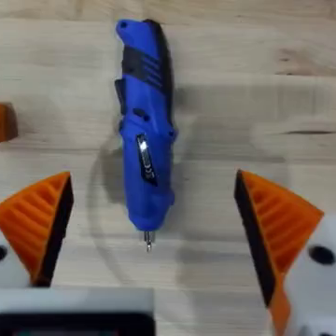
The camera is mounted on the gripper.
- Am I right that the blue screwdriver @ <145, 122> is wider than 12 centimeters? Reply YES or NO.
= NO
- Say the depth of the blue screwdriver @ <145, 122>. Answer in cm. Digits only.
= 31.7
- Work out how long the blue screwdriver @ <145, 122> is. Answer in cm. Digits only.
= 20.0
